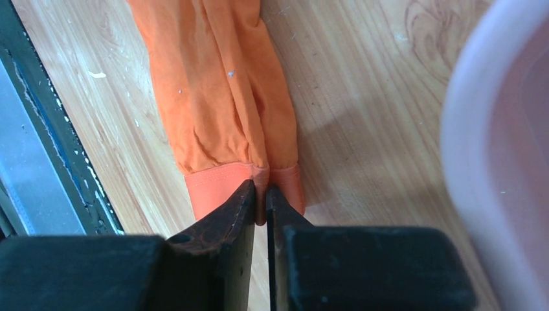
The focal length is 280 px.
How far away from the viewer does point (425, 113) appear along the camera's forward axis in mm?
115

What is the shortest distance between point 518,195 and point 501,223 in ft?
0.041

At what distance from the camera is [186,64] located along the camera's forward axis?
0.155 m

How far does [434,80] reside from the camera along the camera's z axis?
0.361 ft

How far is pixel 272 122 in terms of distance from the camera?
0.144m

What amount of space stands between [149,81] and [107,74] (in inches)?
2.67

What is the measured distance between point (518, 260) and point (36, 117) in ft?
1.749

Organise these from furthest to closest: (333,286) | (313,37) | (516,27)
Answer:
(313,37) → (516,27) → (333,286)

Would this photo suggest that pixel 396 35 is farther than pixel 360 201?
No

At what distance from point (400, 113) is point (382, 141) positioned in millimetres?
15

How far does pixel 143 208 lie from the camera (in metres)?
0.289

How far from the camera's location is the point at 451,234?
122 mm

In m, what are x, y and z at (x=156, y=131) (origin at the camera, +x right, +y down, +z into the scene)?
(-0.098, -0.019, 0.234)

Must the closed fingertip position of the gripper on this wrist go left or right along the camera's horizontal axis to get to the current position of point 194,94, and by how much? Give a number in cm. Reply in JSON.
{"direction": "left", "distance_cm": 3.7}

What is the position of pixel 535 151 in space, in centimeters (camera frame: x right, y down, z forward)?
(9.1, -0.1, 9.5)

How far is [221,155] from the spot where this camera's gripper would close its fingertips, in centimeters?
3.0

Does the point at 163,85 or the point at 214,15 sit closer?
the point at 214,15

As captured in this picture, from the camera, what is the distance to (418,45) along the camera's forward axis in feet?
0.360

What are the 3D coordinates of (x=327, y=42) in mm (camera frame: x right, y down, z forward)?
(26, -52, 131)

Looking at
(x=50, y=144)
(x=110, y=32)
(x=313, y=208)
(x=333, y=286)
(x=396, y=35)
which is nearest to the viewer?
(x=333, y=286)

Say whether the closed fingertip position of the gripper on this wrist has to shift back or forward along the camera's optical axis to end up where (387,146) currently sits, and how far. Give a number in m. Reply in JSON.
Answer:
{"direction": "back", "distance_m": 0.022}

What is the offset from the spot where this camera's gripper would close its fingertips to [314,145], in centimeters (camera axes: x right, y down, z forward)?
(2.9, -2.3, 0.1)

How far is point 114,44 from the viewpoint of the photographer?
0.236m

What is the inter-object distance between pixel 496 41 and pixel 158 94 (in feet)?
0.554

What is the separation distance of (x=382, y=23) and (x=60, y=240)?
0.126m

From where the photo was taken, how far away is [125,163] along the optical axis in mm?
284

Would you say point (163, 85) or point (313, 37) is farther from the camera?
point (163, 85)
